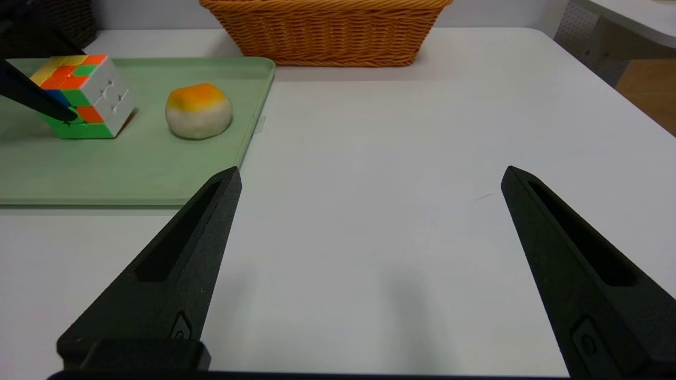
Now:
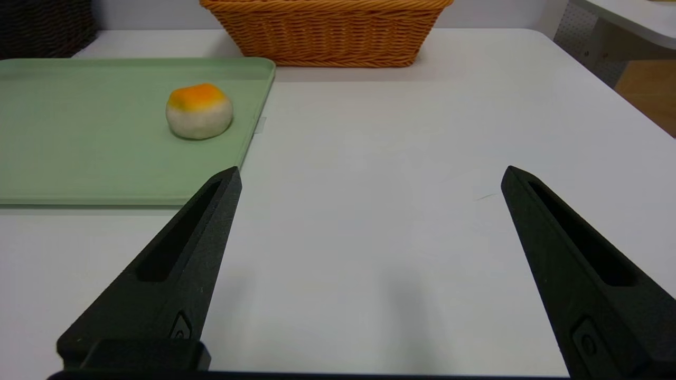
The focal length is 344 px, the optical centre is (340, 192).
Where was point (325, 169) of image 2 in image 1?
[324, 169]
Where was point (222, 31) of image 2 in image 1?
[221, 31]
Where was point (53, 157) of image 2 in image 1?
[52, 157]
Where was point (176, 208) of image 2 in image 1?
[176, 208]
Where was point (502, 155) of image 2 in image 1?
[503, 155]
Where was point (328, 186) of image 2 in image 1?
[328, 186]
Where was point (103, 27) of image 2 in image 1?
[103, 27]
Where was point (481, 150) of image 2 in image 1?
[482, 149]
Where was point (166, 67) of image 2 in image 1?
[166, 67]
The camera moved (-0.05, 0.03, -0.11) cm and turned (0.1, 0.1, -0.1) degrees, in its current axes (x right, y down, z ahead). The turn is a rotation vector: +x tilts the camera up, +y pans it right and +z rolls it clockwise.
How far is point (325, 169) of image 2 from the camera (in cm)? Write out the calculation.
Same point in image 1: (324, 169)
Lens distortion: small
Without the rotation = (324, 169) rotated by (-0.1, -0.1, 0.1) degrees = (323, 170)
Disparity in x = 323 − 325 = -2 px, too small to triangulate
Estimated depth ≈ 29.9 cm
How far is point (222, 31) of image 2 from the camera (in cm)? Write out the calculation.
Same point in image 1: (221, 31)
Lens distortion: small
Without the rotation = (221, 31) rotated by (-0.1, -0.1, 0.1) degrees = (221, 31)
Disparity in x = 221 − 222 = -1 px, too small to triangulate
Estimated depth ≈ 56.8 cm
